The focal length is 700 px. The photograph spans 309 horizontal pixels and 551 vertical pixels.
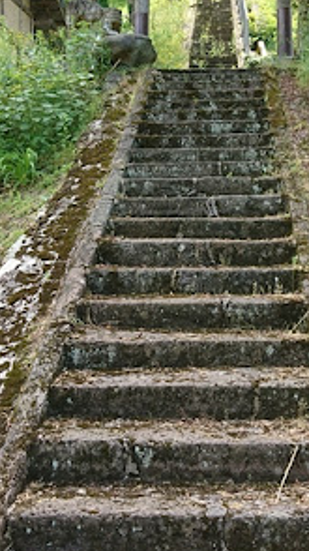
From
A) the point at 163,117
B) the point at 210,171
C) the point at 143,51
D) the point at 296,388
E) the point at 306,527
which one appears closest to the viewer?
the point at 306,527

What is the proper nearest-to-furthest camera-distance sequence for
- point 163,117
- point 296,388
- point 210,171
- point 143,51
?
1. point 296,388
2. point 210,171
3. point 163,117
4. point 143,51

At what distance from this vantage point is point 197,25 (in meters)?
21.0

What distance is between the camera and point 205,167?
566 centimetres

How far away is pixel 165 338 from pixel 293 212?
1622mm

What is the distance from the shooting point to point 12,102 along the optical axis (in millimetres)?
6220

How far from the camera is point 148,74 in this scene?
8.02 meters

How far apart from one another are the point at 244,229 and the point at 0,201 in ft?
6.85

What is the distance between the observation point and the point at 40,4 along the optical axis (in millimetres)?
18506

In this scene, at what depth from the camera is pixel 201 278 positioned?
409 centimetres

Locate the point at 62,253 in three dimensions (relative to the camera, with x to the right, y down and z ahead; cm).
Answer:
(-56, -14, 437)

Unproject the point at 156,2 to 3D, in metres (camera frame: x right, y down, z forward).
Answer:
(0.06, -9.31, 23.35)

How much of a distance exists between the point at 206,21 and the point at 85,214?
709 inches

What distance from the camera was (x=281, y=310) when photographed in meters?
3.76

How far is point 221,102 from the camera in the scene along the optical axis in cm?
725

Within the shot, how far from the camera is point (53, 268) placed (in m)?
4.22

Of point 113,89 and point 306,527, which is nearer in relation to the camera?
point 306,527

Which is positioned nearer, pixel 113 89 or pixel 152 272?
pixel 152 272

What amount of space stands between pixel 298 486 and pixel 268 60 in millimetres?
7793

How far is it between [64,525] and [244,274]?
1.89 m

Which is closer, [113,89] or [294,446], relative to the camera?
[294,446]

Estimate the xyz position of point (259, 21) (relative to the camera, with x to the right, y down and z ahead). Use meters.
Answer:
(2.98, -7.22, 19.36)

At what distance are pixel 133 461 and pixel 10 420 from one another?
0.57 metres
